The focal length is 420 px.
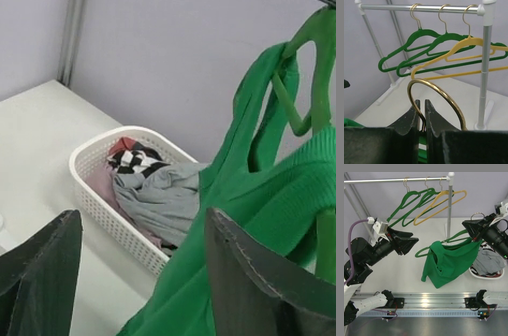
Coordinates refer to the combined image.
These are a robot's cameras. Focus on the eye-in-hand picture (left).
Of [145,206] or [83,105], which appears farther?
[83,105]

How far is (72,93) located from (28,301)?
102.7cm

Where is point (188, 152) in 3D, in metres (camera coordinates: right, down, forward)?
(0.047, -0.039, 1.016)

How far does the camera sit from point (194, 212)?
0.707 metres

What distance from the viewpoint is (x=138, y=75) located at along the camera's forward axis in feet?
3.265

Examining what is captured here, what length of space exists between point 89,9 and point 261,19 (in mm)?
418

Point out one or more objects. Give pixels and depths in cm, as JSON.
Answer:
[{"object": "white basket", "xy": [101, 209], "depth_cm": 72.0}, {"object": "cloth", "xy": [134, 161], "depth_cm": 80.7}]

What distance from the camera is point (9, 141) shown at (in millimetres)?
867

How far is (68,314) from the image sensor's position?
0.414 feet

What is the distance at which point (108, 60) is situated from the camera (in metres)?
1.024

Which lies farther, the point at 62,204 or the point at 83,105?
the point at 83,105

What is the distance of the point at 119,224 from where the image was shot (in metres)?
0.699

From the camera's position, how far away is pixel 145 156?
83.8cm

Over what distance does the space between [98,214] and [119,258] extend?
8.6cm

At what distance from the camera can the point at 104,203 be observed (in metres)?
0.702

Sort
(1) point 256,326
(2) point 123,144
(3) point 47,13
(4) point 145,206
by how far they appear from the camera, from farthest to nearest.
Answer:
1. (3) point 47,13
2. (2) point 123,144
3. (4) point 145,206
4. (1) point 256,326

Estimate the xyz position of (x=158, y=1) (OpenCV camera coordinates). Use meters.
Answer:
(-0.021, -0.352, 0.884)

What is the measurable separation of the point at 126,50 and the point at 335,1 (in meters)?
0.764
